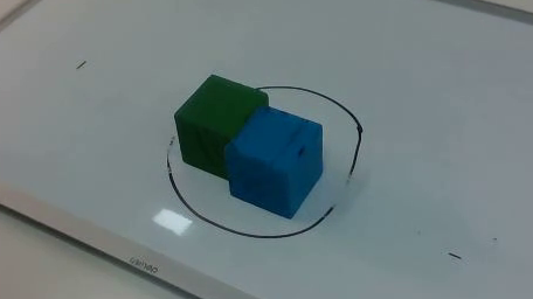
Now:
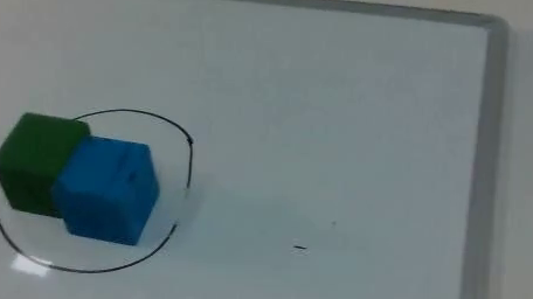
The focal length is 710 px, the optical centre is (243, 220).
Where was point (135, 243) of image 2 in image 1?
[290, 217]
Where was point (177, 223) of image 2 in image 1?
[334, 206]
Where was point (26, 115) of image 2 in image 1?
[212, 76]
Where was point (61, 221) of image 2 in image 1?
[226, 182]
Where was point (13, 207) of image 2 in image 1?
[185, 160]
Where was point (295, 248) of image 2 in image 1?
[449, 255]
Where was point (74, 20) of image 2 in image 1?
out of view
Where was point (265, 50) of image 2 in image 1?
[455, 52]
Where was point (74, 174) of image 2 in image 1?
[248, 139]
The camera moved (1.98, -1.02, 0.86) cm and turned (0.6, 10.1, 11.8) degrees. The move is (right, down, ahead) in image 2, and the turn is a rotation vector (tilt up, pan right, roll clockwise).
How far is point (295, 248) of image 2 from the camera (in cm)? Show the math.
In image 1: (449, 255)
Lens distortion: small
Corrected for the turn = (449, 255) rotated by (-0.6, -10.1, -11.8) degrees = (323, 232)
Shift in x = 323 − 295 = 28 px
Pixels from centre = 323 − 243 = 80 px
Depth = (focal length × move right − pixels from centre × move ahead) ÷ shift = (710 × 1.98 − 80 × 0.86) ÷ 28 = (1405.8 − 68.8) ÷ 28 = 1337 ÷ 28 = 47.8 cm
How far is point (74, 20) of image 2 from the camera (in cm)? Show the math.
In image 1: out of view, so can't triangulate
Depth ≈ 65.9 cm
